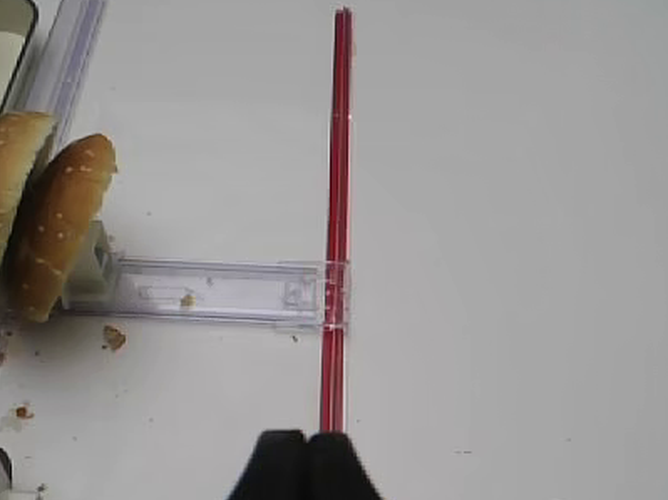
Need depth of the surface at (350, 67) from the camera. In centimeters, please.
50.6 cm
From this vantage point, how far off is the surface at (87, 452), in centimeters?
34.8 cm
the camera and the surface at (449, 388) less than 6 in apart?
no
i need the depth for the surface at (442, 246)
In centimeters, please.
42.7 cm
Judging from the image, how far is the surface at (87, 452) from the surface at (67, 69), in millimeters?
250 mm
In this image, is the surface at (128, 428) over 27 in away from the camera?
no
